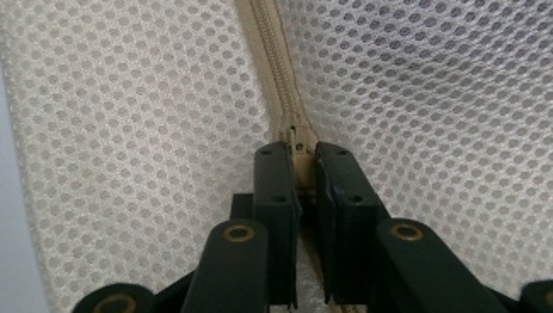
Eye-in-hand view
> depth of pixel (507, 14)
10.1 centimeters
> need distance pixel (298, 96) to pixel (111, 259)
7.4 centimeters
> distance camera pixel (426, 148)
11.5 centimeters
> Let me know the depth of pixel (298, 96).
11.7 centimeters
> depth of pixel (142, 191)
10.8 centimeters
